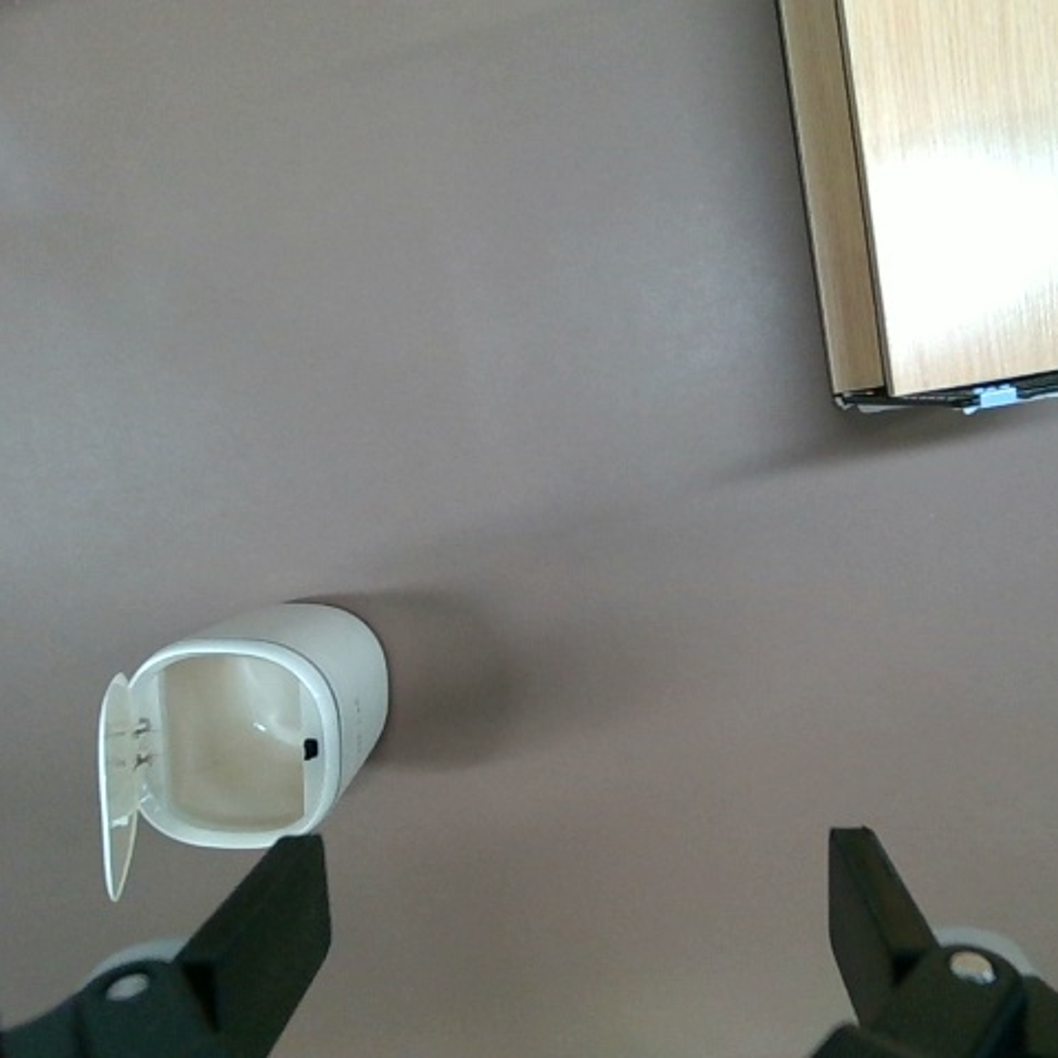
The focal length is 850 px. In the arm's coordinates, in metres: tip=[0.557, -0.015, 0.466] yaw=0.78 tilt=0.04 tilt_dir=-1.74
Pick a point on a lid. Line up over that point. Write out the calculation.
Lid: at (122, 785)
Spot straight below the gripper: (650, 506)
Offset right in the picture: about -0.296 m
Offset up in the picture: about -0.133 m
Picture right, in the arm's axes = (cos(yaw), sin(yaw)) = (cos(0.78), sin(0.78)) = (0.711, 0.703)
Picture up, in the arm's axes = (-sin(yaw), cos(yaw)) = (-0.703, 0.711)
Move = offset right * picture right + offset up * picture up = -0.296 * (0.711, 0.703) + (-0.133) * (-0.703, 0.711) = (-0.117, -0.303) m
Target = tip + move = (0.557, -0.015) + (-0.117, -0.303) = (0.440, -0.318) m
Length of the move = sqrt((-0.117)^2 + (-0.303)^2) = 0.325 m
Lined up already (within 0.02 m)? 0.325 >= 0.02, so no
